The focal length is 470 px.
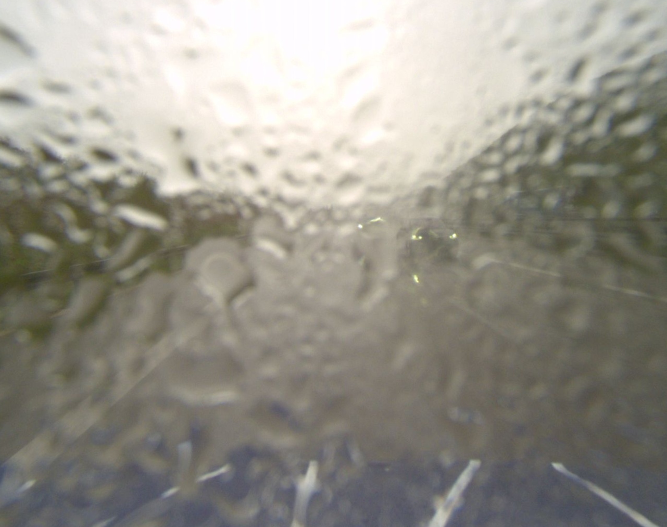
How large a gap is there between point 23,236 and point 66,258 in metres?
1.54

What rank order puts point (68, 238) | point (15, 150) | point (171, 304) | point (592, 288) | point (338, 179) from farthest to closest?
1. point (15, 150)
2. point (68, 238)
3. point (592, 288)
4. point (171, 304)
5. point (338, 179)

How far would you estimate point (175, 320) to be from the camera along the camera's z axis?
8.13m

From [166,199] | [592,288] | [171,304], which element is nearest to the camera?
[171,304]

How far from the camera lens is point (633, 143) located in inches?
3029

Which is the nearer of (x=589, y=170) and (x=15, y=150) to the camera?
(x=15, y=150)

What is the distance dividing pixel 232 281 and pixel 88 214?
1404 centimetres

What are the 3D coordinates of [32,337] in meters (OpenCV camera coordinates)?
(-4.62, 1.10, 7.16)

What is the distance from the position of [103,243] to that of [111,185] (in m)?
11.7

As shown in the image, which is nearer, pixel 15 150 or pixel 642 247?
pixel 642 247

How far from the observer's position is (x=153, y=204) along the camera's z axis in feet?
113

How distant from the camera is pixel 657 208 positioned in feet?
162

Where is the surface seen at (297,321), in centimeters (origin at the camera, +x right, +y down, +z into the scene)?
(-64, 91, 785)

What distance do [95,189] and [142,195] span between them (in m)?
7.18

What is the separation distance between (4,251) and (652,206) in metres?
56.3

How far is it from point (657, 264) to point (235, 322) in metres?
14.3

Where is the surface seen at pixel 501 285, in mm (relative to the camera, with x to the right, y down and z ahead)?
(3739, 458, 10958)

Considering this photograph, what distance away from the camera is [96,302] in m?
10.2

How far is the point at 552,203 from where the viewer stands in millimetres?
47711

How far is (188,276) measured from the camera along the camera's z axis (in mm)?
14485

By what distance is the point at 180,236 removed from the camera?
3006cm

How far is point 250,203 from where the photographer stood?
250 ft

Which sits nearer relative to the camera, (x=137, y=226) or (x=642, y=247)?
(x=642, y=247)
